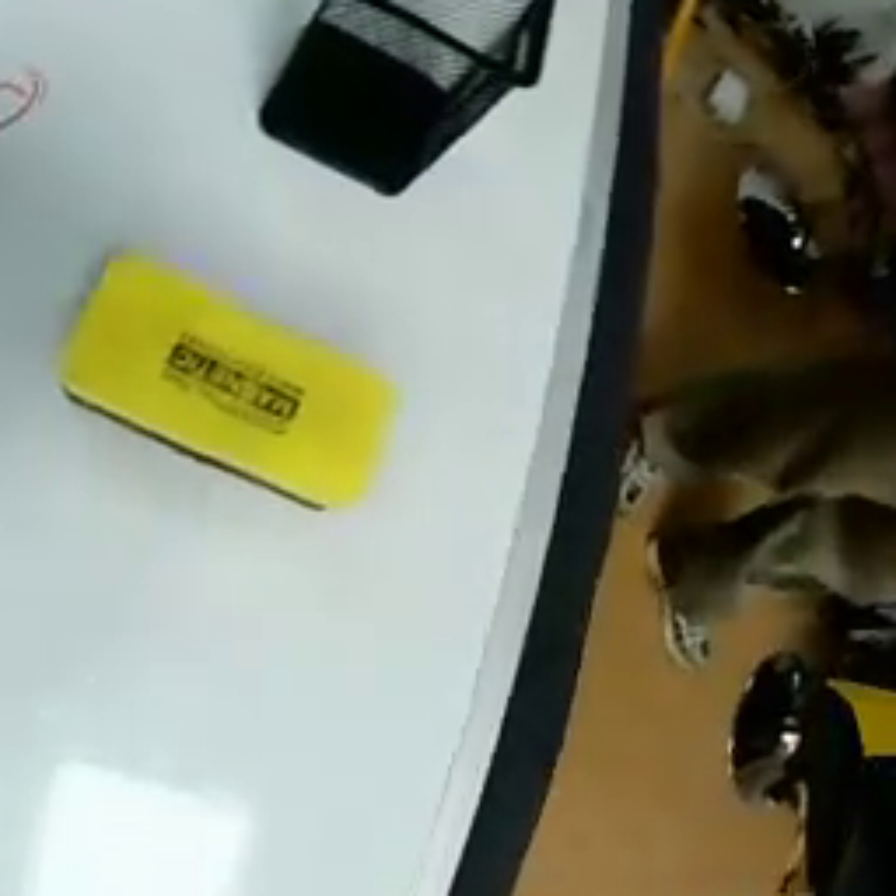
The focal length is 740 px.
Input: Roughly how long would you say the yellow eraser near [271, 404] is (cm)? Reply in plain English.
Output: The longest measurement of the yellow eraser near [271, 404] is around 11.1 cm.
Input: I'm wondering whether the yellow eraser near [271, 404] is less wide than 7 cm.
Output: yes
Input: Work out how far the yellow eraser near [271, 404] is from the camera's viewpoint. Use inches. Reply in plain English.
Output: Along the camera's viewing axis, the yellow eraser near [271, 404] is 9.5 in out.
